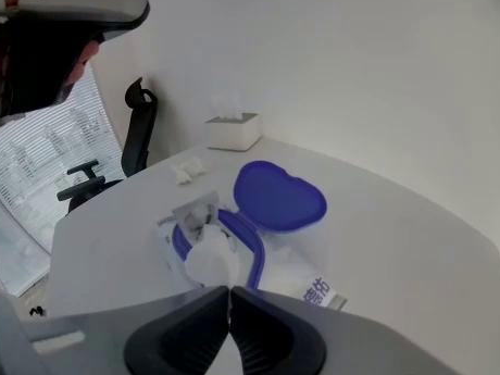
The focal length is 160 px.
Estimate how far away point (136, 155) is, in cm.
82.2
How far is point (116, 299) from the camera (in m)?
0.147
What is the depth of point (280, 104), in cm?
37.0
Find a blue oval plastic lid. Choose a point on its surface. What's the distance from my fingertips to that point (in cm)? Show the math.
Where the fingertips would meet: at (222, 283), depth ≈ 10.7 cm
Blue oval plastic lid: at (277, 202), depth ≈ 16.9 cm
Forward = object depth - fingertip depth = 16.9 - 10.7 = 6.2 cm
Right of the fingertips ≈ 5.5 cm
Down from the fingertips ≈ -5.7 cm
Distance = √(forward² + right² + down²) = √(6.2² + 5.5² + (-5.7)²) = 10.1 cm
